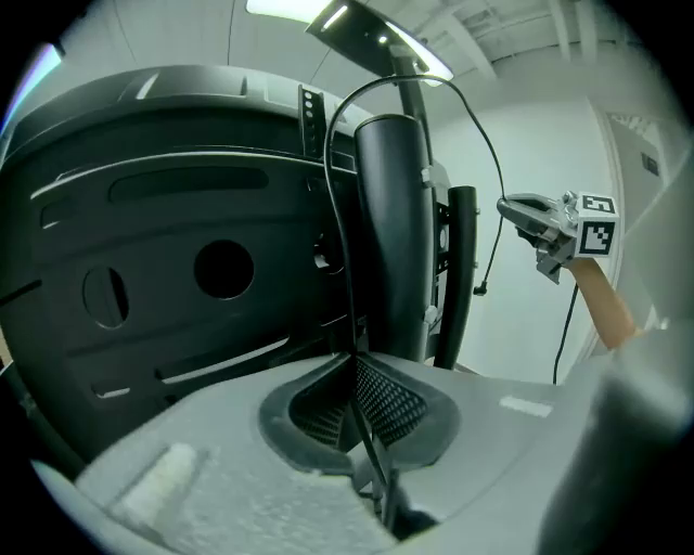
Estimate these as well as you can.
Query: Tell me the distance from the viewpoint to the screen stand near (396,228). Use millimeters.
Result: ~89 mm.
Query: Estimate how far from the lens the spot at pixel (475,157) is. Use millimeters.
Result: ~917 mm.
Query: Estimate, in the real 3D scene, the distance from the screen stand near (396,228) to the spot at pixel (222,181). Use millimeters.
Result: ~93 mm.
Query: How far away does the spot at pixel (406,266) sit from the point where this was shot (millimeters)?
Result: ~101 mm.
Query: How much more distant from the viewpoint is the spot at pixel (402,268) than the spot at pixel (228,223) (millimeters)?
Result: ~27 mm.
Query: What's the depth to the spot at pixel (296,182) (millimeters)?
Result: ~96 mm.
